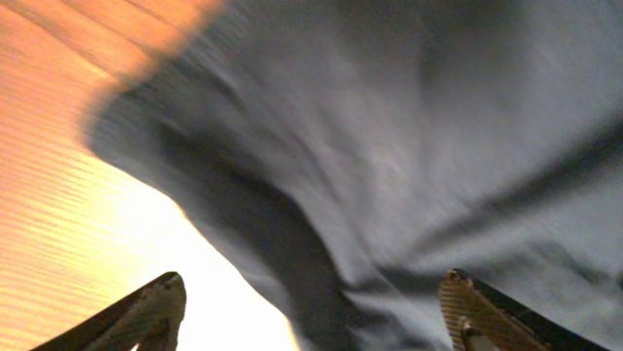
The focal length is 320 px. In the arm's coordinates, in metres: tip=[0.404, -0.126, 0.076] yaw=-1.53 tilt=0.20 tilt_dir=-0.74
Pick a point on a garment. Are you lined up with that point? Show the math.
Garment: at (375, 137)
Where the gripper would land: (290, 190)
Offset right in the picture ≈ 0.046 m
Offset up in the picture ≈ 0.029 m
Picture right, in the arm's axes = (cos(yaw), sin(yaw)) = (cos(-1.53), sin(-1.53)) = (0.041, -0.999)
Picture up, in the arm's axes = (-sin(yaw), cos(yaw)) = (0.999, 0.041)
Move = offset right × picture right + offset up × picture up = 0.046 × (0.041, -0.999) + 0.029 × (0.999, 0.041) = (0.031, -0.045) m
New position = tip + move = (0.404, -0.126) + (0.031, -0.045) = (0.435, -0.171) m
Distance to move = √(0.031² + (-0.045)²) = 0.055 m
Lined up (within 0.02 m)? 0.055 ≥ 0.02, so no
